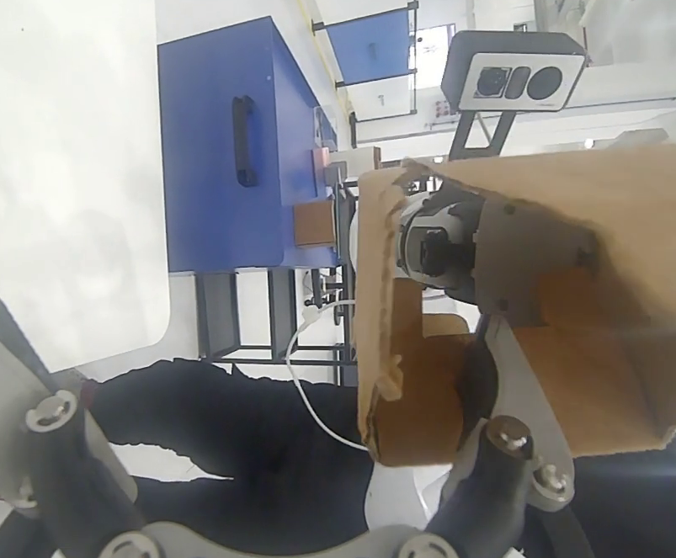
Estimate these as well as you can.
Does the spot at pixel (x=17, y=93) lie farther from the camera than the spot at pixel (x=140, y=417)? True or false? false
Compute the depth of the spot at pixel (x=539, y=22) in camera coordinates. The spot at pixel (x=539, y=22) sits 607.1 cm from the camera.
Report the depth value at the spot at pixel (x=465, y=265). The spot at pixel (x=465, y=265) appears at a camera distance of 20.7 cm.
